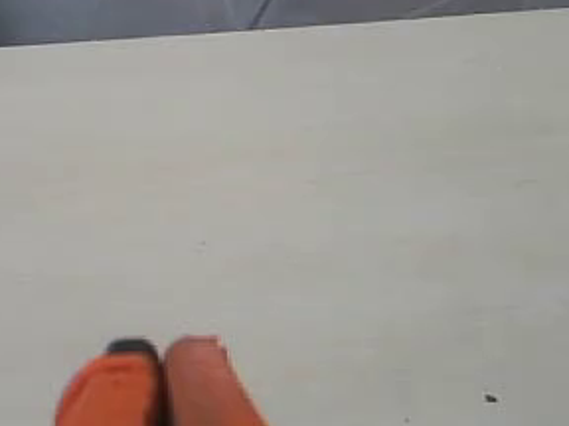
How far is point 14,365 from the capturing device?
40.2cm

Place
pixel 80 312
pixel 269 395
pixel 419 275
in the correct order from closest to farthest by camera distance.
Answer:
pixel 269 395 → pixel 80 312 → pixel 419 275

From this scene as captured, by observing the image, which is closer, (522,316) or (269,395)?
(269,395)

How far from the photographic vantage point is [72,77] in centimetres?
64.4

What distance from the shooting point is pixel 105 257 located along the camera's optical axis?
468 mm

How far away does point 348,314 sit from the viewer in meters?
0.44

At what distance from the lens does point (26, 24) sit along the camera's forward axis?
0.87 meters

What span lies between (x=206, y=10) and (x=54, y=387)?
53.6cm

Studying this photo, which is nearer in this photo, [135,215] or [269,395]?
[269,395]

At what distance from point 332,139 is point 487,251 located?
0.13 metres

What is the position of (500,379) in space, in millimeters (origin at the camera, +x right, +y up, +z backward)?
(84, -65, -406)

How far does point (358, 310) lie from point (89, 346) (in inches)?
4.68

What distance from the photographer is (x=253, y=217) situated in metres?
0.50

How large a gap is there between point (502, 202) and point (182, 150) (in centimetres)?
17.6

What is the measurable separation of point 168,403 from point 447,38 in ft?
2.07

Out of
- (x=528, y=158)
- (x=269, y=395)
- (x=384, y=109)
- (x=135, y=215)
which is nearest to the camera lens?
(x=269, y=395)

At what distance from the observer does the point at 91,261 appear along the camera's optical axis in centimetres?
46.6

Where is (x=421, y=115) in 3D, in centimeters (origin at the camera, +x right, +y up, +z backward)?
(8.2, 5.9, -60.1)

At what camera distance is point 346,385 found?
0.40 meters

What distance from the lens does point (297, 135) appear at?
0.58 meters

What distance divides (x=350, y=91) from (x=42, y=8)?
0.36 m

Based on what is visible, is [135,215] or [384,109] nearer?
[135,215]

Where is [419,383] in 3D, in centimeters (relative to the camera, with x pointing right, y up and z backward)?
(5.2, -6.7, -40.2)
